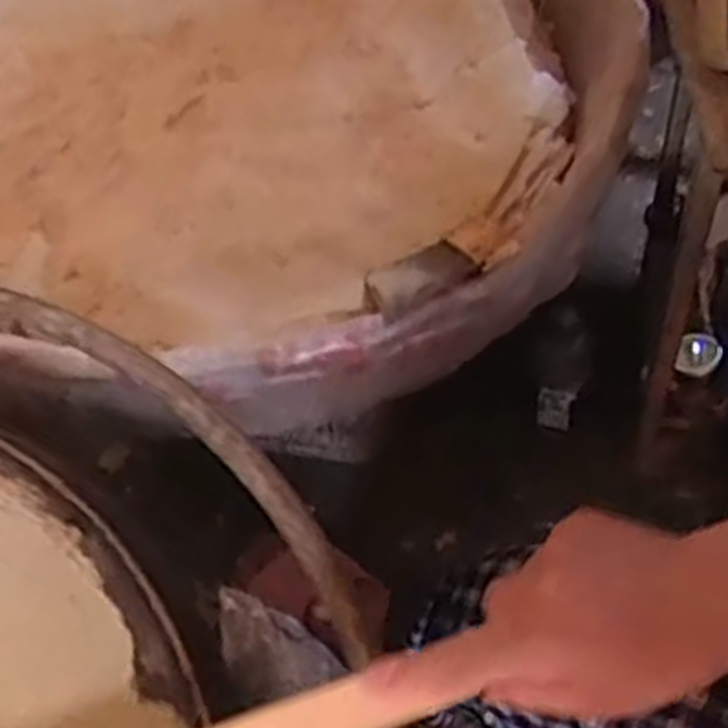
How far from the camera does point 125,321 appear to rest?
94.3 centimetres

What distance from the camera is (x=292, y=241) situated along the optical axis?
0.98m

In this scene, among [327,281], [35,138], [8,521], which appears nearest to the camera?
[8,521]

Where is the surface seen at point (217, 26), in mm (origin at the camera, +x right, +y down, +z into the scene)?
(-147, -349, 1133)

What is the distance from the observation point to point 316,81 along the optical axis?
3.487 feet

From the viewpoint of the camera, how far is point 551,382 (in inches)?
43.30

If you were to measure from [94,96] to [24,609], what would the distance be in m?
0.68

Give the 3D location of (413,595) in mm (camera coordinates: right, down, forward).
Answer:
(55, 247, 1122)

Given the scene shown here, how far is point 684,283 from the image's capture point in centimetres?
93.4

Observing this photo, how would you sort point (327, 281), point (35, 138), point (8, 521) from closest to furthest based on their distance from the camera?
point (8, 521)
point (327, 281)
point (35, 138)

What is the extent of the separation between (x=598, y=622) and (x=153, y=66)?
2.812 ft

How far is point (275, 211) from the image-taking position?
3.246 feet

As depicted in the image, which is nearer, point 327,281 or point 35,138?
point 327,281

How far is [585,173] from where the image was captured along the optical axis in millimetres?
850

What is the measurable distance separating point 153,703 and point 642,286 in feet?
3.04

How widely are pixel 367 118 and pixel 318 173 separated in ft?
0.26

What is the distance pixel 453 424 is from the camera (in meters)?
1.17

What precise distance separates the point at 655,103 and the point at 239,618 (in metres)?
0.98

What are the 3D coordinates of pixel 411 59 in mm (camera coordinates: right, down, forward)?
(50, -302, 1055)

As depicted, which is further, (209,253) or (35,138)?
(35,138)

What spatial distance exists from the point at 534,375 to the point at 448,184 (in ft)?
0.76

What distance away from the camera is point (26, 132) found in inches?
42.05
